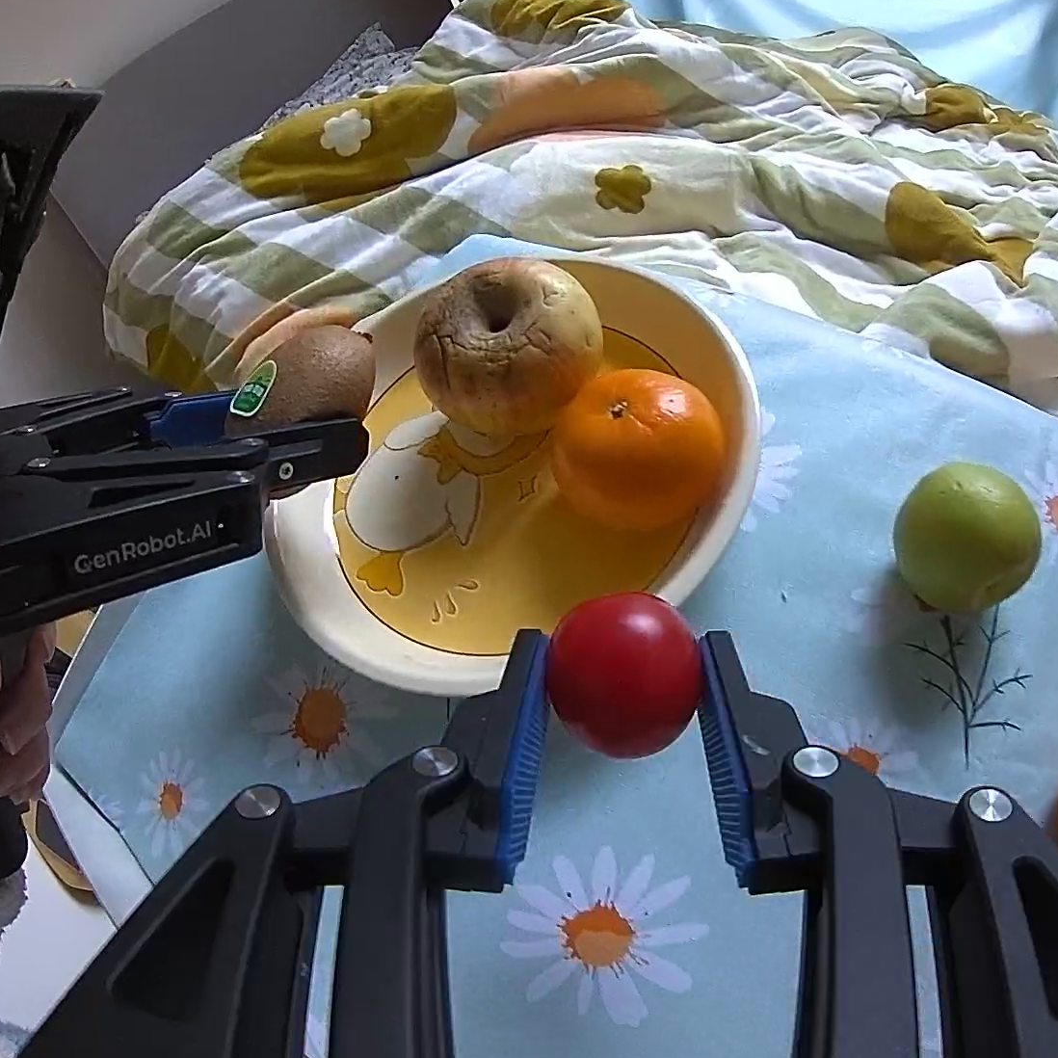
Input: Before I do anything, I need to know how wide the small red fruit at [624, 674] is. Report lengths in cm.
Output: A grasp on the small red fruit at [624, 674] requires a jaw opening of about 3.1cm.
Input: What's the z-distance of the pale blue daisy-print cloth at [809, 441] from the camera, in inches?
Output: The range from the camera to the pale blue daisy-print cloth at [809, 441] is 9.2in.
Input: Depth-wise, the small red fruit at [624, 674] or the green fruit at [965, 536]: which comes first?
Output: Of the small red fruit at [624, 674] and the green fruit at [965, 536], the lower depth value goes to the small red fruit.
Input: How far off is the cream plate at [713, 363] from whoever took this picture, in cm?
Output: From where the picture was taken, the cream plate at [713, 363] is about 22.4cm away.
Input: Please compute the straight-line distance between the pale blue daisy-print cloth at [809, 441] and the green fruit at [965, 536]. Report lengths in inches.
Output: Straight-line distance, the pale blue daisy-print cloth at [809, 441] to the green fruit at [965, 536]: 3.4in.
